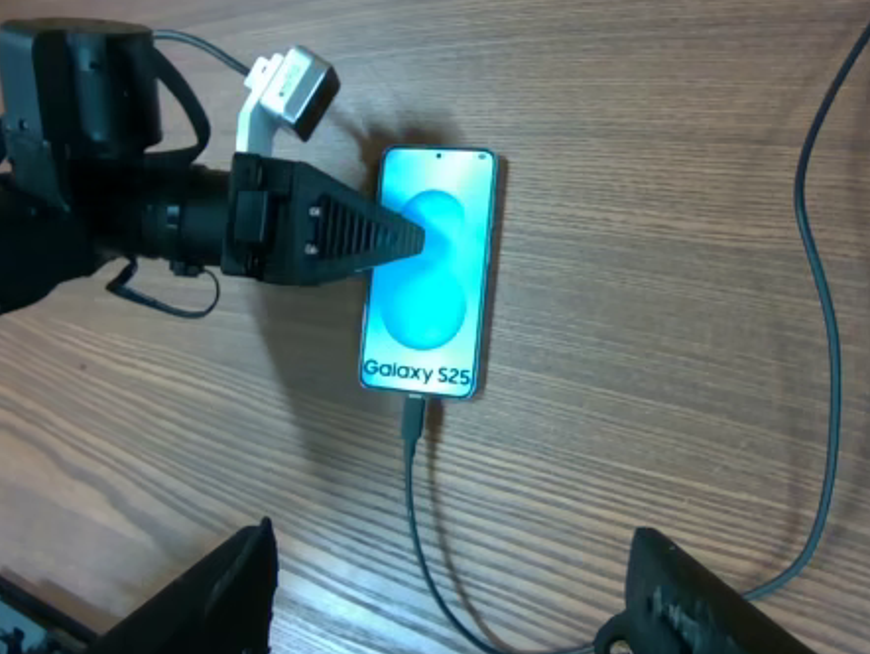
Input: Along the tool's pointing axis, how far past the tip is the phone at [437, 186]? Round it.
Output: Approximately 31 centimeters.
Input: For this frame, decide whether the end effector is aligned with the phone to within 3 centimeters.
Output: Yes
